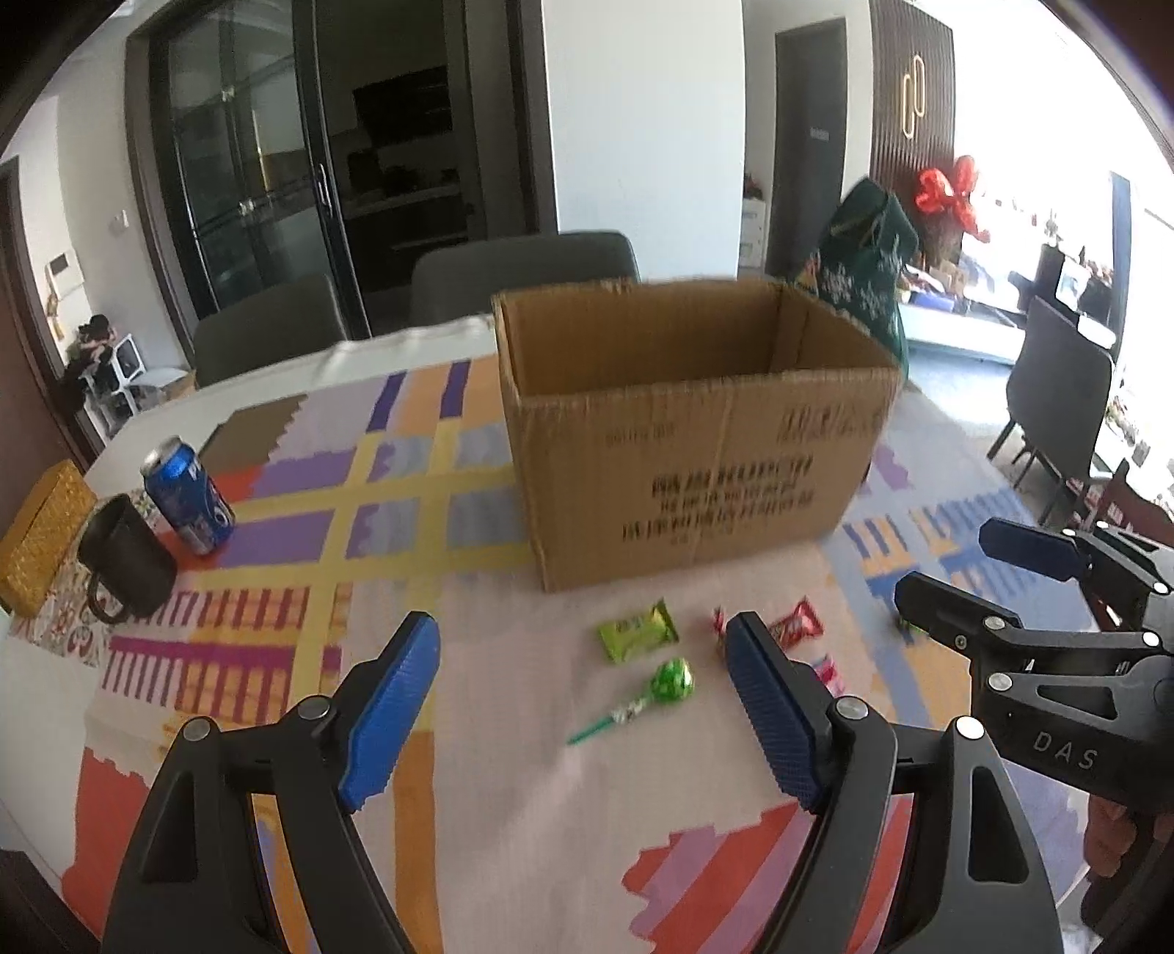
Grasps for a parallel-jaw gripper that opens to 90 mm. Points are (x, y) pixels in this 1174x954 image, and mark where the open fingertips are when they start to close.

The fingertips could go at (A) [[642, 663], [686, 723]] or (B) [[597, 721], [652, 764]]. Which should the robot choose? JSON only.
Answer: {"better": "A", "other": "slips"}

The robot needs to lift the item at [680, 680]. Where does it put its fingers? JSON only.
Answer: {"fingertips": [[582, 691], [726, 696]]}

